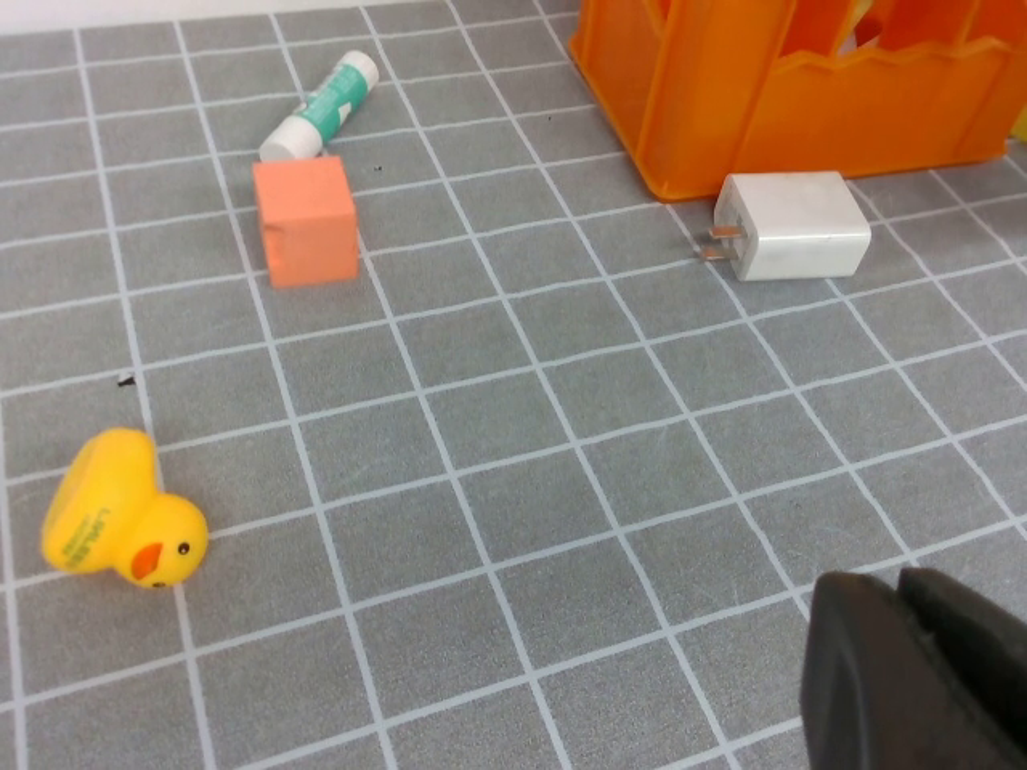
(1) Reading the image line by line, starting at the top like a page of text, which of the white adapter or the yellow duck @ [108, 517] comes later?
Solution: The yellow duck
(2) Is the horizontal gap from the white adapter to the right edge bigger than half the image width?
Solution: No
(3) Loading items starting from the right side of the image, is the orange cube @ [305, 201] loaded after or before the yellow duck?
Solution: Before
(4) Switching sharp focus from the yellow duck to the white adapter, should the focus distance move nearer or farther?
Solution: Farther
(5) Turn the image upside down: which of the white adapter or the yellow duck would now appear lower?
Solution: The white adapter
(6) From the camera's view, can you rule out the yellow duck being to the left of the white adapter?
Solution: No
